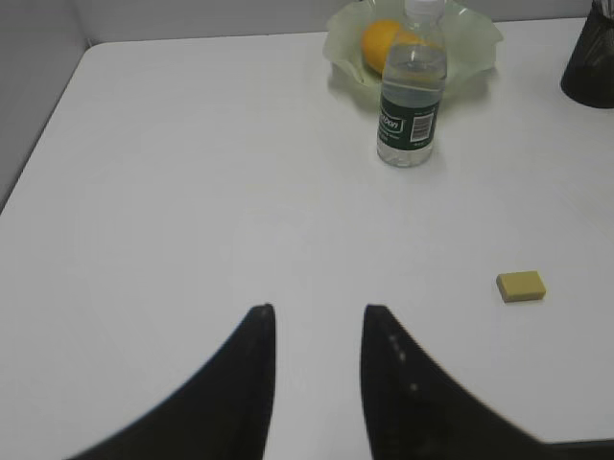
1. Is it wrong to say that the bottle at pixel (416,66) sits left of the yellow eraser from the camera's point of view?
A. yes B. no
B
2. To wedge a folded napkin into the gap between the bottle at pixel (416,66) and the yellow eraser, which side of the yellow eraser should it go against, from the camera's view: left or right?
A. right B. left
B
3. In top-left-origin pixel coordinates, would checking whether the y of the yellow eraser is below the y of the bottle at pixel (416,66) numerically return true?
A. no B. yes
A
